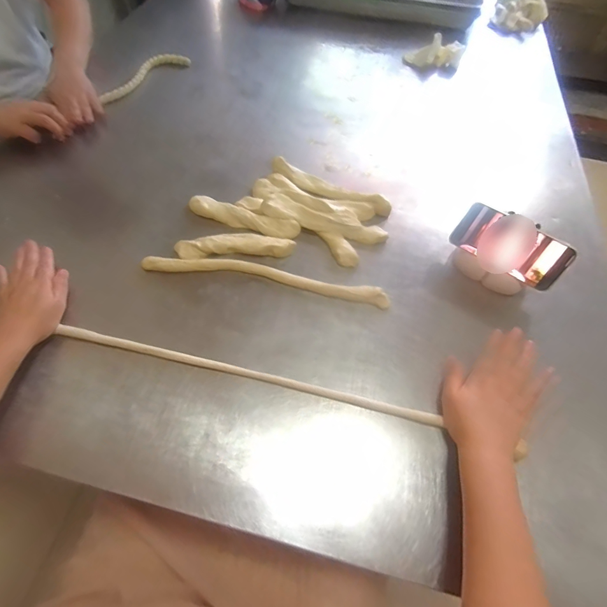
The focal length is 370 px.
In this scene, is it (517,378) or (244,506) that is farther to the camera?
(517,378)

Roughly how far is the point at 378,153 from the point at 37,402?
717 millimetres

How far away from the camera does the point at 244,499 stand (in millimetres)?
427

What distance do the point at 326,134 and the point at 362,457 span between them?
2.078 feet

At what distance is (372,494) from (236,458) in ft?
0.533

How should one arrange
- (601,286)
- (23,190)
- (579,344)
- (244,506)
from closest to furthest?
(244,506) → (579,344) → (601,286) → (23,190)

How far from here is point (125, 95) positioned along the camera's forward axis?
2.474ft

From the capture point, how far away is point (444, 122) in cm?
84.5

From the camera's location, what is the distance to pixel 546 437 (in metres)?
0.489

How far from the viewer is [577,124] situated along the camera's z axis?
6.755 feet

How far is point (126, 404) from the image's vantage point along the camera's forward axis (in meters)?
0.464

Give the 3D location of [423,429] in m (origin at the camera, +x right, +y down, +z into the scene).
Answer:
(0.147, 0.156, 0.480)

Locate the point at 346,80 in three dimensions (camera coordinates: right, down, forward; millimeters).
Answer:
(102, -540, 888)

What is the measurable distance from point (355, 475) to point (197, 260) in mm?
371

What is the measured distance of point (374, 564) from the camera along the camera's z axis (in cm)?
41.3

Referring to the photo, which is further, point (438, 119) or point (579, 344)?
point (438, 119)

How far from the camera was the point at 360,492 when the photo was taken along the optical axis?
1.451ft

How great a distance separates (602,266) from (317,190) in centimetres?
49.5

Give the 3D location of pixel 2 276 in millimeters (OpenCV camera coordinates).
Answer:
(-440, -41, 520)

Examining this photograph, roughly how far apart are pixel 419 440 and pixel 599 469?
0.222 meters

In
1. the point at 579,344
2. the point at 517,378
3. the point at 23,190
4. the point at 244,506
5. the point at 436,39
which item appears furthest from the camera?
the point at 436,39

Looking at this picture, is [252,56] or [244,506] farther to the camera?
[252,56]

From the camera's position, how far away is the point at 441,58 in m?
0.937
